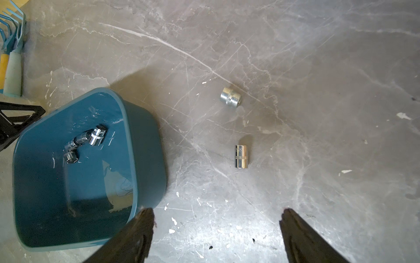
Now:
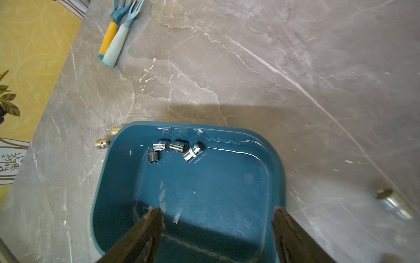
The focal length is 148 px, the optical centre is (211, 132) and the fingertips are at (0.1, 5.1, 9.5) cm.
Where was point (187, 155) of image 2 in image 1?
[92, 140]
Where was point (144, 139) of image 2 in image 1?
[57, 144]
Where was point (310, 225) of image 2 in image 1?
[192, 146]
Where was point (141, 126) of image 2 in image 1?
[36, 130]
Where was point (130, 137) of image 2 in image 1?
[34, 146]
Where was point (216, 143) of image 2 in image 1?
[110, 117]
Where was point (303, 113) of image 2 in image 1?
[168, 60]
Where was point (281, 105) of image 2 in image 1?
[152, 62]
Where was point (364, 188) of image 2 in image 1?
[217, 97]
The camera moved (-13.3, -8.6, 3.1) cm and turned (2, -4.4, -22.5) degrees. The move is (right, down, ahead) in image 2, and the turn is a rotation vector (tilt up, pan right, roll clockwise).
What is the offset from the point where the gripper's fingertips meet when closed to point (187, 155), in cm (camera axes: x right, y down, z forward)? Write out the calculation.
Same point in image 1: (92, 140)
Lens distortion: small
Without the rotation = (92, 140) rotated by (-2, 4.4, 22.5) degrees = (114, 103)
Shift in x = 114 − 187 = -73 px
Pixels from centre = 114 − 211 = -97 px
Depth = (focal length × move right − pixels from centre × move ahead) ÷ shift = (148 × (-13.3) − (-97) × 3.1) ÷ (-73) = (-1968.4 − (-300.7)) ÷ (-73) = -1667.7 ÷ (-73) = 22.8 cm
Right of the camera ≈ -3.8 cm
Down from the camera ≈ 3.3 cm
From the fingertips = (right, down, depth) − fingertips = (-3.8, 3.3, 22.8) − (0.1, 5.1, 9.5) = (-3.9, -1.8, 13.3) cm
Between the fingers? no
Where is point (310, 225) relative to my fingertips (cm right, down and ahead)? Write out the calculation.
Same point in image 1: (192, 146)
Lens distortion: small
Without the rotation = (192, 146) rotated by (-2, 4.4, 22.5) degrees = (198, 145)
Shift in x = 198 − 310 = -112 px
Pixels from centre = 198 − 211 = -13 px
Depth = (focal length × move right − pixels from centre × move ahead) ÷ shift = (148 × (-13.3) − (-13) × 3.1) ÷ (-112) = (-1968.4 − (-40.3)) ÷ (-112) = -1928.1 ÷ (-112) = 17.2 cm
Right of the camera ≈ 11.5 cm
Down from the camera ≈ 10.1 cm
From the fingertips = (right, down, depth) − fingertips = (11.5, 10.1, 17.2) − (0.1, 5.1, 9.5) = (11.4, 5.0, 7.7) cm
Between the fingers? no
